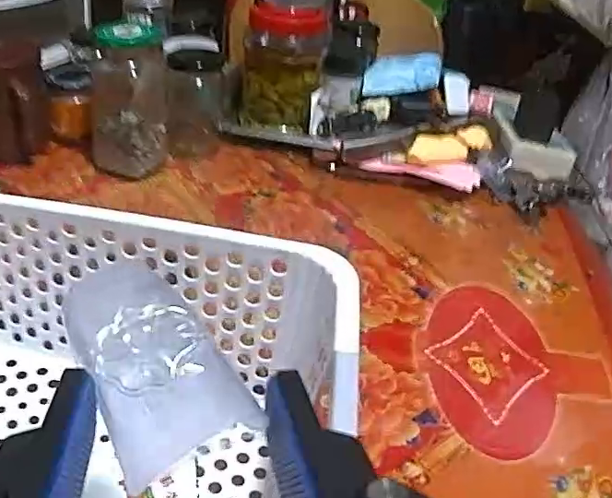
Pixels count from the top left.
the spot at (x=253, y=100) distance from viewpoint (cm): 61.2
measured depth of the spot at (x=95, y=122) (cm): 50.9
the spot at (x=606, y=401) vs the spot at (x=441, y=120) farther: spot at (x=441, y=120)
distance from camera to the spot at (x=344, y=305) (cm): 25.3
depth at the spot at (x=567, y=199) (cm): 63.3
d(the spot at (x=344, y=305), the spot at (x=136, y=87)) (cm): 33.1
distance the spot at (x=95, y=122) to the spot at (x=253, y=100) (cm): 18.2
